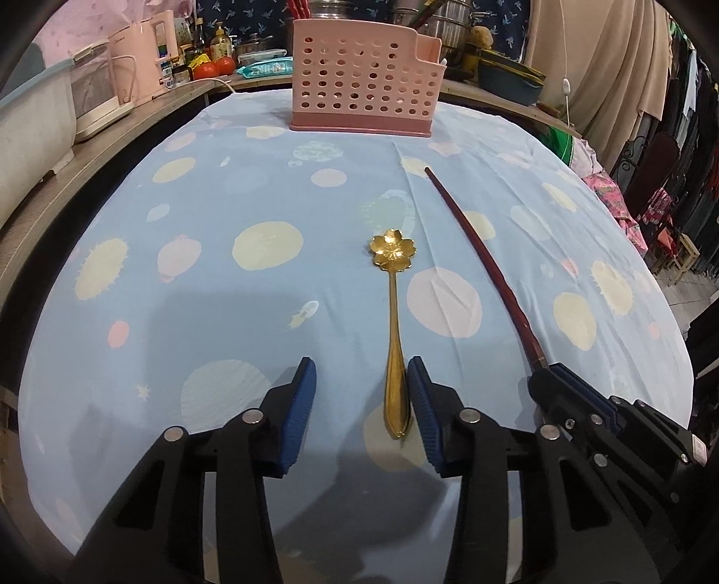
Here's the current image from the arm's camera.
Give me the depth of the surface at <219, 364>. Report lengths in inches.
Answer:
4.7 inches
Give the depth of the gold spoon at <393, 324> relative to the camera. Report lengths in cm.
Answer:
14.4 centimeters
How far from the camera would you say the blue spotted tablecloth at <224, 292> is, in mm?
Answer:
145 millimeters
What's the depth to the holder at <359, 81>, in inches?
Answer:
9.8 inches
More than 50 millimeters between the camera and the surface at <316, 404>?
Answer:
Yes
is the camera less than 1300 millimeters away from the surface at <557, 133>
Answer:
Yes
